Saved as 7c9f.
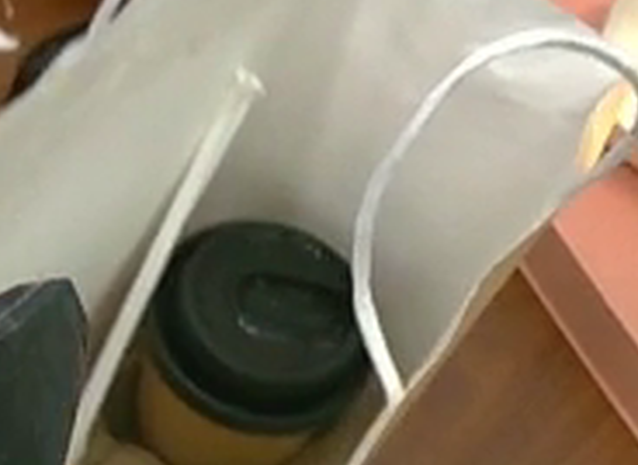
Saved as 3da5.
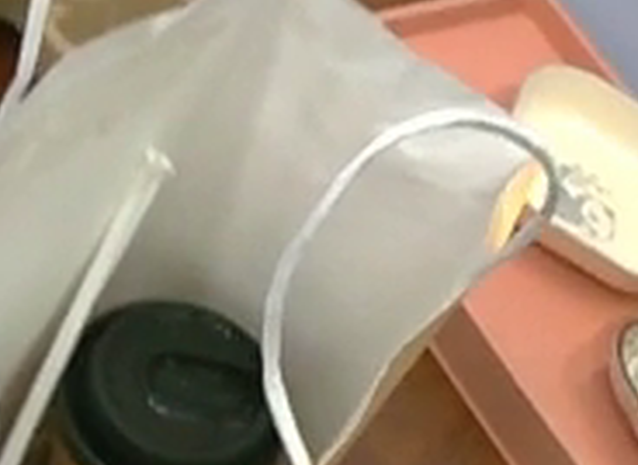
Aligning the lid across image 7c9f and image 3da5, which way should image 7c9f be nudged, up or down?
Down
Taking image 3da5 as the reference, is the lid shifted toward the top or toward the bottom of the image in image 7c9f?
Toward the top
